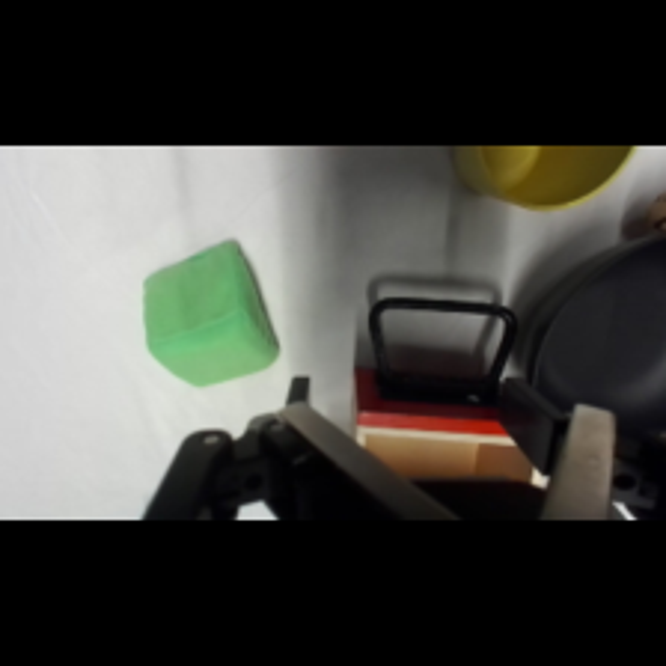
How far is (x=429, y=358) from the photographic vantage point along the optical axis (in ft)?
0.98

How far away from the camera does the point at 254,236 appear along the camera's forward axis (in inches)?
10.59

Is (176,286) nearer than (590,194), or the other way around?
(590,194)

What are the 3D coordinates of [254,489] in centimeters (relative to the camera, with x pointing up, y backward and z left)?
(-4.4, -10.4, 2.3)

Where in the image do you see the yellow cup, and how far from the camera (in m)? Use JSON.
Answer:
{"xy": [542, 167], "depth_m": 0.241}

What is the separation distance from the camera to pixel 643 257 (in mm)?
253

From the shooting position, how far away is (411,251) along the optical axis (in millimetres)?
270

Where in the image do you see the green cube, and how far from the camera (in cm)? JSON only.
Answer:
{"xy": [212, 316], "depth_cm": 24.8}

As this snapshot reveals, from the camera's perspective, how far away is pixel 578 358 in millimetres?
292

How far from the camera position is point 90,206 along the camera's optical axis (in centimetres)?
26.7

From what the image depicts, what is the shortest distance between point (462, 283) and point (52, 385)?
14.12 inches

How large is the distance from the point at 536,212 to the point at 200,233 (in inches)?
9.71

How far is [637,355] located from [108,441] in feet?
1.52

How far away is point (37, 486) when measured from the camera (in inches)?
13.81

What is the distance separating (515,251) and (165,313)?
0.26 meters

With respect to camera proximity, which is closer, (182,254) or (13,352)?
(182,254)

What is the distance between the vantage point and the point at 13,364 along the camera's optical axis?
0.31 meters

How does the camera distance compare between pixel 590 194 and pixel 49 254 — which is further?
pixel 49 254

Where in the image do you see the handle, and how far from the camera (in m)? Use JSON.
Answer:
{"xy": [441, 346], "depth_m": 0.294}

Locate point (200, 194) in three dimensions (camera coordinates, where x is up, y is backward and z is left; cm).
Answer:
(10.4, -26.1, 9.7)
